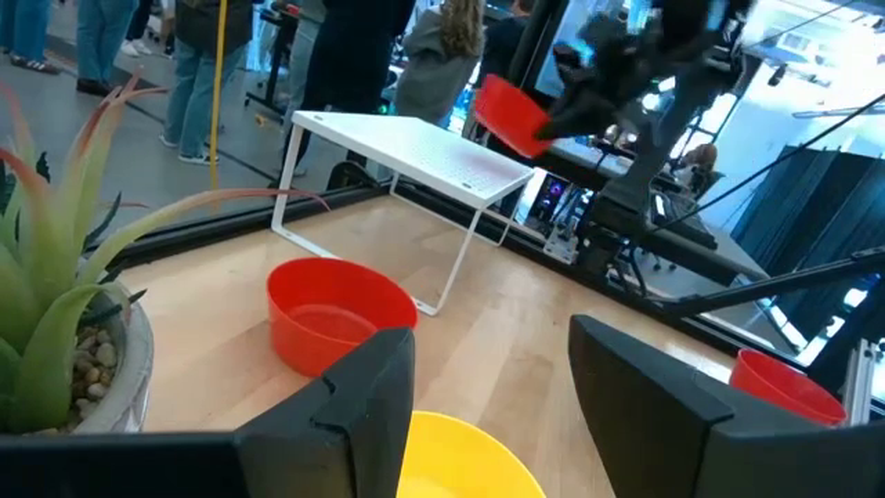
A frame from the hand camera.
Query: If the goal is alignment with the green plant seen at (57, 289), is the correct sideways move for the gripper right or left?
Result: left
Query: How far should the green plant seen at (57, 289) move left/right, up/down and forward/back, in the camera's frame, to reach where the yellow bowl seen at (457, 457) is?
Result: 152 millimeters right / 107 millimeters down / 99 millimeters forward
